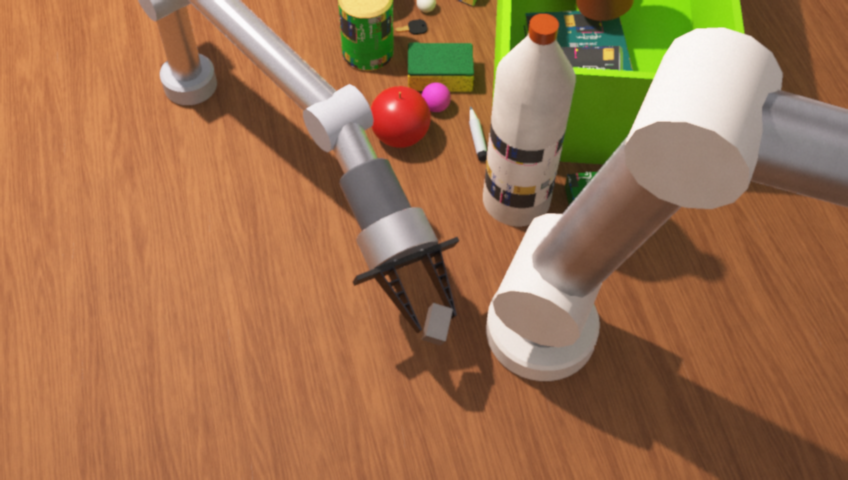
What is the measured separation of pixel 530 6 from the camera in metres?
1.49

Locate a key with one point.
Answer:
(414, 27)

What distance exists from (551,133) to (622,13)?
360mm

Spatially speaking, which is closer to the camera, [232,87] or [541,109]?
[541,109]

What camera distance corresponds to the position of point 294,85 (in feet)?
3.75

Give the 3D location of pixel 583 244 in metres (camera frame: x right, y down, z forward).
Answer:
(0.152, 0.004, 0.950)

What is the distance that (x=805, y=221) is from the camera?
1285mm

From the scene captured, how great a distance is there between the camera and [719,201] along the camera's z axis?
79.3 cm

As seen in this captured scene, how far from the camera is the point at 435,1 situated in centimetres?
147.2

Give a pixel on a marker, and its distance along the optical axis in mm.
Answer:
[478,136], 1336 mm

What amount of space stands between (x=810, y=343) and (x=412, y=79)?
0.62 m

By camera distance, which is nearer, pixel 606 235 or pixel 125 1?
pixel 606 235

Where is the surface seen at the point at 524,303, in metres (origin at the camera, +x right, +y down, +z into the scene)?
(0.106, 0.067, 1.045)

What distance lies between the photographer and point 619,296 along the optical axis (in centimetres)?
121.9

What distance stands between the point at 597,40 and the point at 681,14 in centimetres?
16.2

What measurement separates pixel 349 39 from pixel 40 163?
44.5cm

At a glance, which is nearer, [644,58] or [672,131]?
[672,131]

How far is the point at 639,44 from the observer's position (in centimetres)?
145.1

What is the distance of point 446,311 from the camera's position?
1094mm
